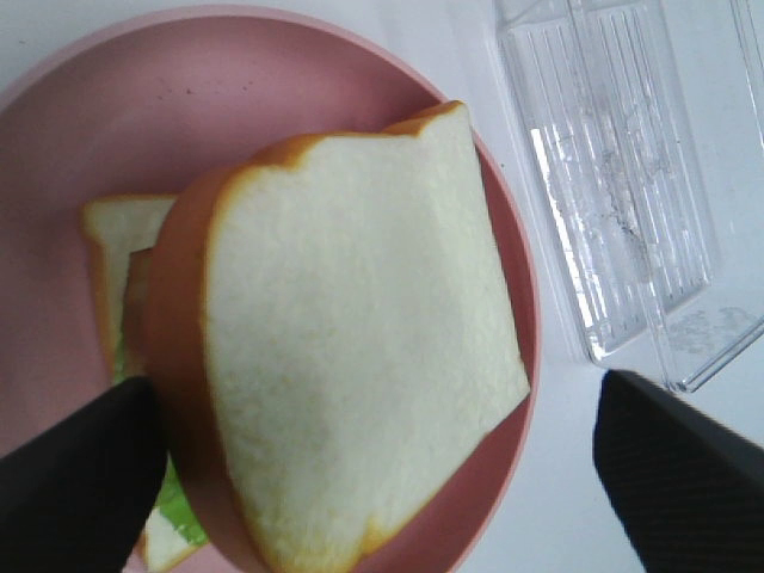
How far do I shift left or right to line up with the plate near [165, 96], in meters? Close to 0.065 m to the left.
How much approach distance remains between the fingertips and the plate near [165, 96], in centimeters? I'd say 8.9 cm.
